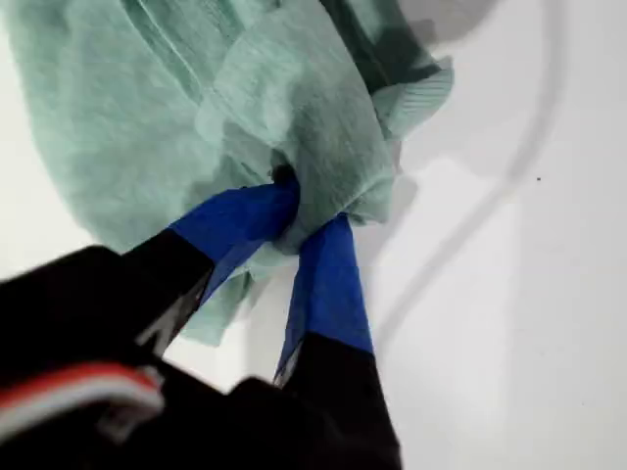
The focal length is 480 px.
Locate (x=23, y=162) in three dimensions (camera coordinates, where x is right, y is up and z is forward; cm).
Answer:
(-17.2, 4.4, 29.1)

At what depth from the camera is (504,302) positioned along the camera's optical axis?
0.24m

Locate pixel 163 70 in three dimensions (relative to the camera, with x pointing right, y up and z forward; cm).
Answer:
(-6.7, 7.5, 22.0)

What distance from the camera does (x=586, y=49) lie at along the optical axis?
0.20 meters

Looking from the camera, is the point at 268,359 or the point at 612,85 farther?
the point at 268,359

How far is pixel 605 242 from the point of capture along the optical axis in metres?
0.22

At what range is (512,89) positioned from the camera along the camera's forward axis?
0.21 m

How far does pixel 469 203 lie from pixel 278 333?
13.1 centimetres

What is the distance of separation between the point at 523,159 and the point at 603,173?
34 millimetres

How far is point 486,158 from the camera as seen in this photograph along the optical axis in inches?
8.73

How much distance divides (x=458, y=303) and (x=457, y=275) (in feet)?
0.05

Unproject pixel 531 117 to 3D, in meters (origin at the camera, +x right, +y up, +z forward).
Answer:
(0.097, 0.052, 0.212)

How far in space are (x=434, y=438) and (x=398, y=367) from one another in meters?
0.05

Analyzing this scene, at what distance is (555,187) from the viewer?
0.717ft

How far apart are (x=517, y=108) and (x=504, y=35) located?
31mm

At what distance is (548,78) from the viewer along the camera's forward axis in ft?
0.68

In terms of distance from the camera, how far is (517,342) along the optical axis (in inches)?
9.68

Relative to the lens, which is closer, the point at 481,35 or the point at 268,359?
the point at 481,35

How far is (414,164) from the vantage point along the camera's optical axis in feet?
0.76

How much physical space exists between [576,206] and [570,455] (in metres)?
0.14
